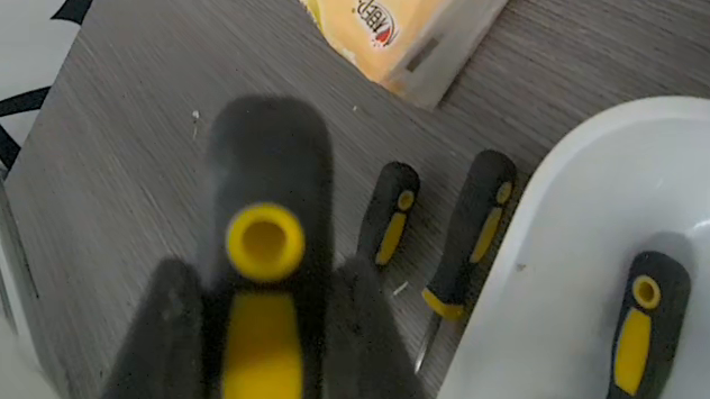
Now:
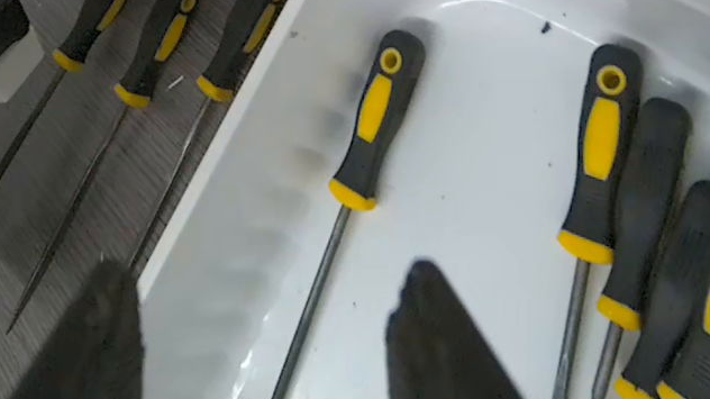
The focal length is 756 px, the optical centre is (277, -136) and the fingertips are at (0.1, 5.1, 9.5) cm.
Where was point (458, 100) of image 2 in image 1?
out of view
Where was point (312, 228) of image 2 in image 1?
out of view
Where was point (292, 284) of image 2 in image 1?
out of view
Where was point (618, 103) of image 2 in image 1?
out of view
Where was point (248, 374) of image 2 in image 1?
out of view
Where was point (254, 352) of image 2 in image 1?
out of view
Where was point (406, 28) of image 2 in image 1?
[661, 249]
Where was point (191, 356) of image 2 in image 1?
out of view
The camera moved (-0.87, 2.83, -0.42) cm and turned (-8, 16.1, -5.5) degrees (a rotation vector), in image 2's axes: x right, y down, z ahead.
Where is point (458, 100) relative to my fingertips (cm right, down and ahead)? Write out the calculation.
Match in image 1: out of view, so can't triangulate
Estimated depth ≈ 27.2 cm
Right of the camera ≈ 6.6 cm
Down from the camera ≈ 7.9 cm
Offset = (right, down, depth) − fingertips = (6.6, 7.9, 27.2) − (0.1, 5.1, 9.5) = (6.5, 2.8, 17.7) cm
Is that point where the fingertips would close? no
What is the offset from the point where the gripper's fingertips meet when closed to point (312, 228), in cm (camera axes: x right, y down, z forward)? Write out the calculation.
Match in image 1: out of view, so can't triangulate
Estimated depth ≈ 28.0 cm
Right of the camera ≈ 1.3 cm
Down from the camera ≈ 12.6 cm
Offset = (right, down, depth) − fingertips = (1.3, 12.6, 28.0) − (0.1, 5.1, 9.5) = (1.2, 7.5, 18.5) cm
Is that point where the fingertips would close? no
